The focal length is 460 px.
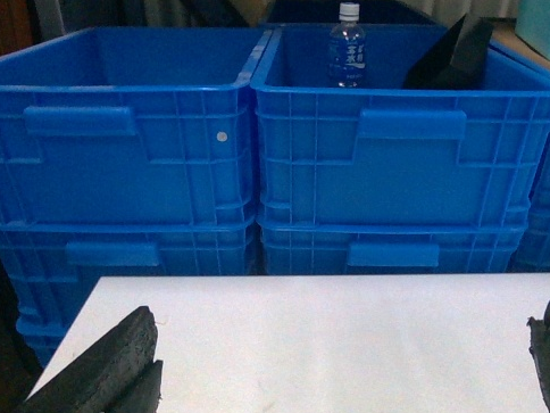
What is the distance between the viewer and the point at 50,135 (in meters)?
0.464

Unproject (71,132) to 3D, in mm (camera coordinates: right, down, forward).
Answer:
(-196, -71, 460)

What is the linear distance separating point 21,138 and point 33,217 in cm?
9.6

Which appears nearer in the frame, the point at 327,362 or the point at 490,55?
the point at 327,362

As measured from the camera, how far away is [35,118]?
0.457 metres

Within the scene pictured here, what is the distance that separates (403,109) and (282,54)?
15.02 inches

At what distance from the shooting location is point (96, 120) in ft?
1.480

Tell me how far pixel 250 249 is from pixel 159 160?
14.9 cm

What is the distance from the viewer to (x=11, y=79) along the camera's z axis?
0.574 metres

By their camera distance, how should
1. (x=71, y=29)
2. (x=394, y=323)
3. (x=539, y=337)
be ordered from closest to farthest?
(x=539, y=337), (x=394, y=323), (x=71, y=29)

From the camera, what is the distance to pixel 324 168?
0.484 m

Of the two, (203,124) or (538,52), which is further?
(538,52)

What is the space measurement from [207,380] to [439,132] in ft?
1.039

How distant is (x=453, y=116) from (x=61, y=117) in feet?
1.227

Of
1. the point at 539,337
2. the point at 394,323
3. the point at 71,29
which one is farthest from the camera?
the point at 71,29

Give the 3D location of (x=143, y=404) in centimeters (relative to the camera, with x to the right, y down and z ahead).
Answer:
(-2.8, 4.2, 9.8)

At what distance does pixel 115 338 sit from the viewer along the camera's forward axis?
90mm

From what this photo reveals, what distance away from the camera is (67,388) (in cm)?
7.8

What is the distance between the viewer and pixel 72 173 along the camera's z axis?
495mm

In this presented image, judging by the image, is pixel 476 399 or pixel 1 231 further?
pixel 1 231

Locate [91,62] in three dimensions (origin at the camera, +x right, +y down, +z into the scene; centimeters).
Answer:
(-30.8, -24.4, 80.3)

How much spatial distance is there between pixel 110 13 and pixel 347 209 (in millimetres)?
843

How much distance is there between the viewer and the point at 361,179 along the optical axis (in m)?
0.488
